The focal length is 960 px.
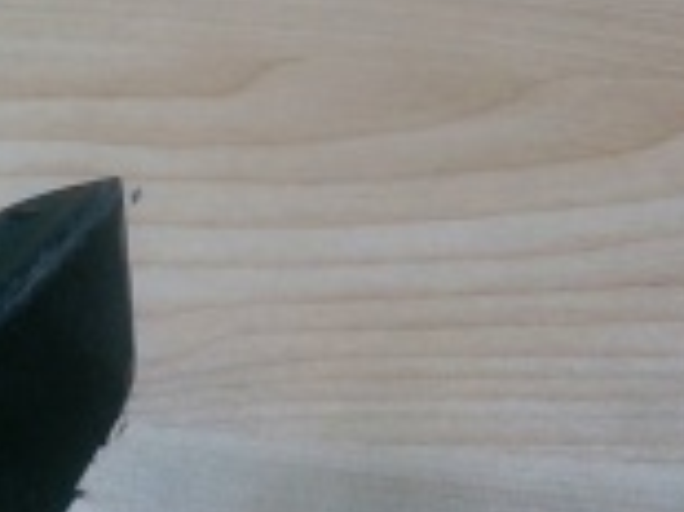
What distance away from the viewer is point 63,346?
84 mm

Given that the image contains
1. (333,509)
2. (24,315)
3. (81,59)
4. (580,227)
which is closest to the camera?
(24,315)

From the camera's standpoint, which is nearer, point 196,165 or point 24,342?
point 24,342

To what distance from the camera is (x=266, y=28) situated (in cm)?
20.5

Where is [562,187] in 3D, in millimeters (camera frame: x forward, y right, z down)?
(173, 40, -13)

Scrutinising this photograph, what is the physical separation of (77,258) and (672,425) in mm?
93

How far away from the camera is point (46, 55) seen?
0.20 m

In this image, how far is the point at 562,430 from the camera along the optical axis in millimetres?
140

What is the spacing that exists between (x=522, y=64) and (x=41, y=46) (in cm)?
10.0

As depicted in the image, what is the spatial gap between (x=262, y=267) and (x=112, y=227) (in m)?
0.07

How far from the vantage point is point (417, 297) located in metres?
0.16

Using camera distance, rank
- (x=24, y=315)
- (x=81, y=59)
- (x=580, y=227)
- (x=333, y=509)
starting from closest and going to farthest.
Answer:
(x=24, y=315), (x=333, y=509), (x=580, y=227), (x=81, y=59)

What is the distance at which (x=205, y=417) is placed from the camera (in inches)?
5.63

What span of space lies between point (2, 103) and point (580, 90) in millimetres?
114

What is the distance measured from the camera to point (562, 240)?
164 mm

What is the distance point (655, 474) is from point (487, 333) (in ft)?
0.11

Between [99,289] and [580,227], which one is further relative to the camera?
[580,227]

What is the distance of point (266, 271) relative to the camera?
0.16 metres

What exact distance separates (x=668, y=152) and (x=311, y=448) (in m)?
0.09

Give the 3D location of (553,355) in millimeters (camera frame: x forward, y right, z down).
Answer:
(148, 33, 15)

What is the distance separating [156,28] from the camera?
206 millimetres

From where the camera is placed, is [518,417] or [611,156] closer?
[518,417]

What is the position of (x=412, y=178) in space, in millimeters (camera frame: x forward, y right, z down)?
(175, 13, -14)
